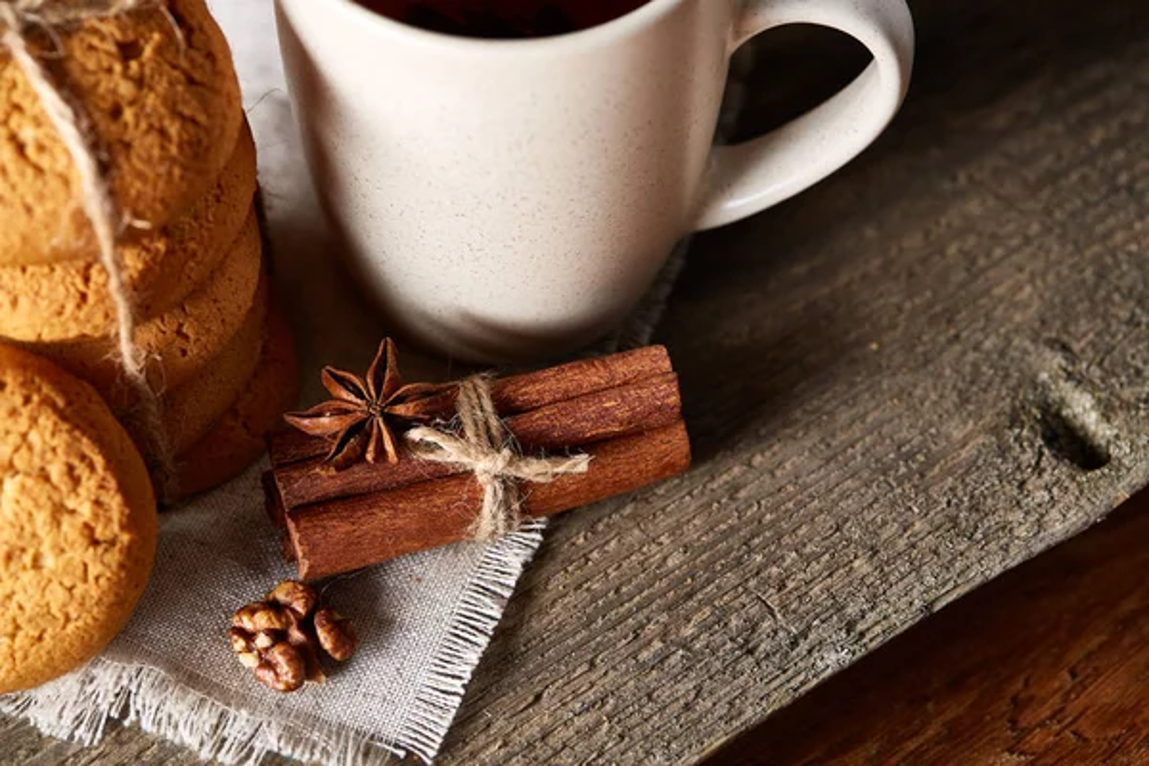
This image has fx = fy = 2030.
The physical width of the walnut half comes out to 2.4 centimeters.
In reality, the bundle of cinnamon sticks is 2.9 centimeters wide.
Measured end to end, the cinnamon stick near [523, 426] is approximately 8.2 centimeters.
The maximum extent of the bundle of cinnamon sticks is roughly 8.3 centimeters.
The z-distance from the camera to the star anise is 39.8 centimeters.
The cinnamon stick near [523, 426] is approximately 1.4 centimeters in width.
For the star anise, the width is 2.9 centimeters.
